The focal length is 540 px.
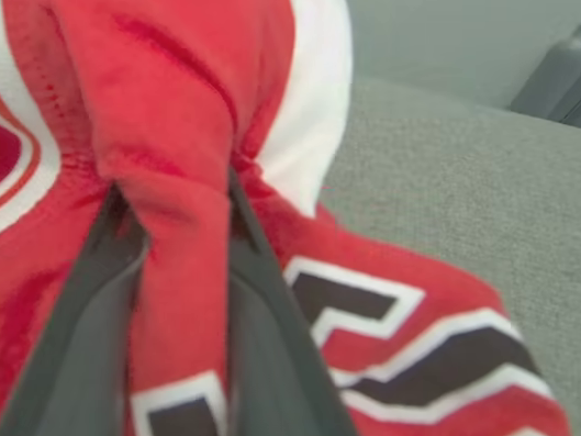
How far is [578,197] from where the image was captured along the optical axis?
27.8 cm

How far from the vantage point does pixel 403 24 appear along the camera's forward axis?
58.5 cm

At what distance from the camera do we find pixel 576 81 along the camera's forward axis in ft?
2.075

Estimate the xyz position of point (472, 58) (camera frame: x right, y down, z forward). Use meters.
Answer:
(0.192, -0.172, 0.615)

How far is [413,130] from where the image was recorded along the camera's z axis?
28.6 centimetres

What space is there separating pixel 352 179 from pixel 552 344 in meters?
0.094

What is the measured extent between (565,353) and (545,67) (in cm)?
46.5

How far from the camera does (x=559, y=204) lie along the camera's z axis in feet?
0.892

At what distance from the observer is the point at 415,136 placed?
0.926 feet

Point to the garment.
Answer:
(136, 20)

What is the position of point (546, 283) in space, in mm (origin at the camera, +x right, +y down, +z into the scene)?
(97, 24, 242)

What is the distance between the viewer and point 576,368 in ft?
0.731

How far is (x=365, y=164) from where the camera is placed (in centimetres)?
26.0
